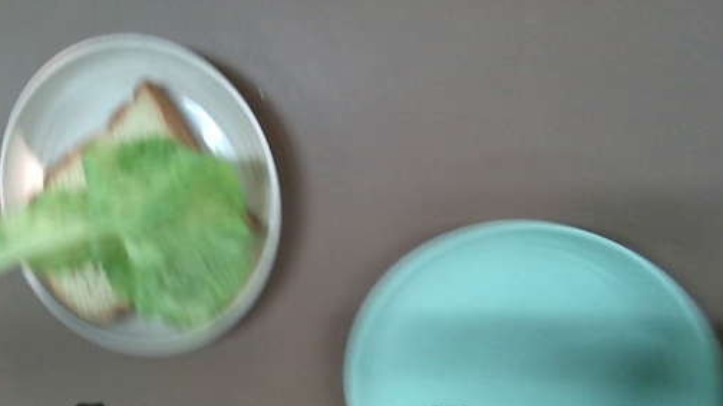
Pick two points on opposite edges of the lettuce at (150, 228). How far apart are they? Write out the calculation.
Real size ≈ 14.6 cm
Edge pixels: (30, 202), (253, 251)
Size in pixels = √((253 - 30)² + (251 - 202)²) = 228 px
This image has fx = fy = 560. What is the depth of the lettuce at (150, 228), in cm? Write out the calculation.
Depth = focal length × real size / size in pixels = 560 × 14.6 / 228 = 35.9 cm
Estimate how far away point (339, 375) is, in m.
0.36
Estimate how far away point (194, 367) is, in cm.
39.0
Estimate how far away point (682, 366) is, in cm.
29.7
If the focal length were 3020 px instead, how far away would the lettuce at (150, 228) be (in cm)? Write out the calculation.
Depth = focal length × real size / size in pixels = 3020 × 14.6 / 228 = 193.4 cm
